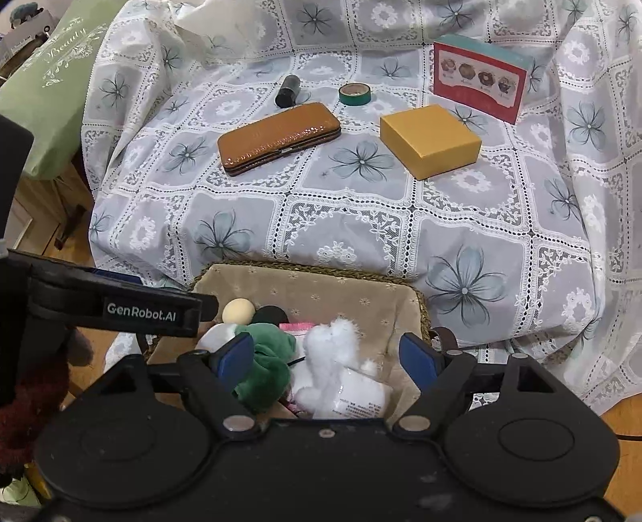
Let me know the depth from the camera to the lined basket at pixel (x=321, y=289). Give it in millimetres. 293mm.
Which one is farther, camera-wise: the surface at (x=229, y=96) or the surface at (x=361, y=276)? The surface at (x=229, y=96).
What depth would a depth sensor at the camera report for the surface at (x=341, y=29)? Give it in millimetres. 407mm.
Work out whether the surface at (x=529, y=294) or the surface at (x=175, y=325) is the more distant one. The surface at (x=529, y=294).
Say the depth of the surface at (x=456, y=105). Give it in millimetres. 371mm.
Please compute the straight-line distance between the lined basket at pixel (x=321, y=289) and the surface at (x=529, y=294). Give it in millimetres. 199mm.
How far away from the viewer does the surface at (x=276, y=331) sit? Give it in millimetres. 246mm.
